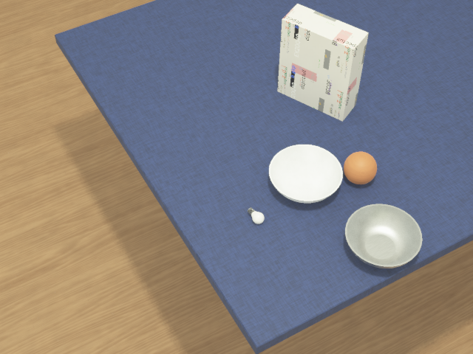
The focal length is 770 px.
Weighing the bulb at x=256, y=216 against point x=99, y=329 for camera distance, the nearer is the bulb at x=256, y=216.
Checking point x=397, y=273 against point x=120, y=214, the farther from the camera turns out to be point x=120, y=214.
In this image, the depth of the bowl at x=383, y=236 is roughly 1.49 meters.
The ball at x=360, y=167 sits 1.52 meters from the camera.
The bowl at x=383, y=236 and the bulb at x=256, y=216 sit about 0.25 meters from each other.
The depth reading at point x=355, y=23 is 1.89 meters.
